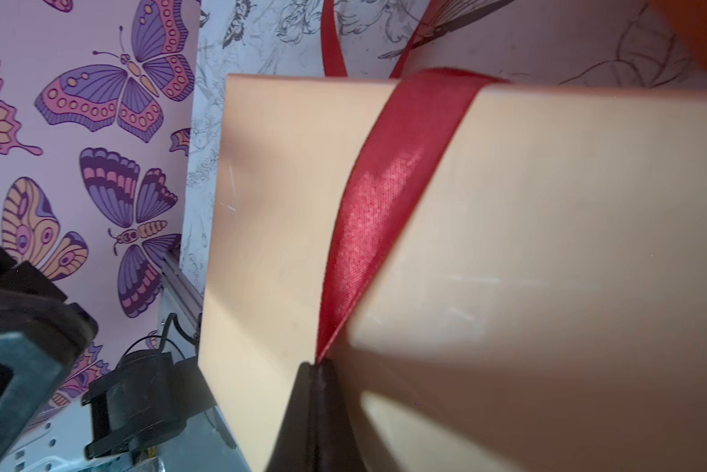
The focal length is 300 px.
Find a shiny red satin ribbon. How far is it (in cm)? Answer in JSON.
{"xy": [427, 104], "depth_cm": 7.1}
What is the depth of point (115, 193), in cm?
56.1
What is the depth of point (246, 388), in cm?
13.0
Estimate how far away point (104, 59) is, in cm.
50.6
